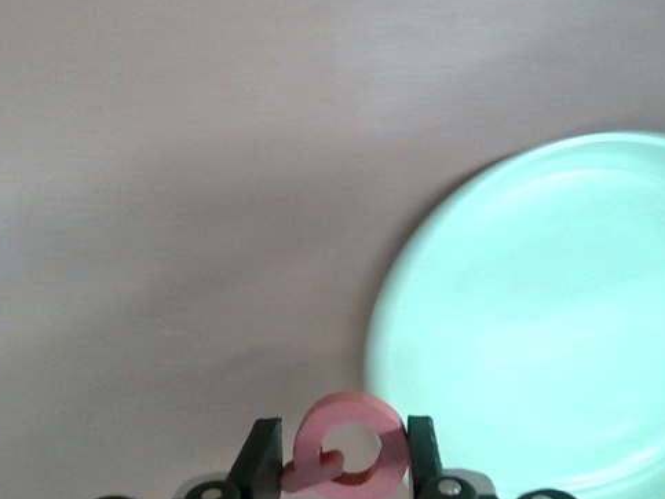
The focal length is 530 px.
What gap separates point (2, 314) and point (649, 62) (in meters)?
0.308

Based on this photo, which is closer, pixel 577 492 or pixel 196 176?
pixel 196 176

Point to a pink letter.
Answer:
[344,448]

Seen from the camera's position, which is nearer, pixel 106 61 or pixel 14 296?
pixel 106 61

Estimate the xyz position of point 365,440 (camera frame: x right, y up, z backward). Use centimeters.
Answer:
(1.7, -9.5, -26.2)

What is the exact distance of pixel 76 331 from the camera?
25.1 centimetres

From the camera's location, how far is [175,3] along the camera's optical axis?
0.219 metres

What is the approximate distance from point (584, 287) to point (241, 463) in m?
0.181

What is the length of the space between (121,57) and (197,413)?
0.534 feet

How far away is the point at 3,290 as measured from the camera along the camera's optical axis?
247mm

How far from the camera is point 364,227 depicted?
9.41 inches

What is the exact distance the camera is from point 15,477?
0.883 ft

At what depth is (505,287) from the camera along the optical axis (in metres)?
0.241

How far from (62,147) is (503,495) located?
0.848ft

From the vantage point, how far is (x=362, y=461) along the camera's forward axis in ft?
0.870

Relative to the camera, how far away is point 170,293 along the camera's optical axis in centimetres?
24.7

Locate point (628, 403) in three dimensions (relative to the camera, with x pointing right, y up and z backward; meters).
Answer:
(0.149, -0.078, -0.255)

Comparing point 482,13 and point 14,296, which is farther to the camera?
point 14,296
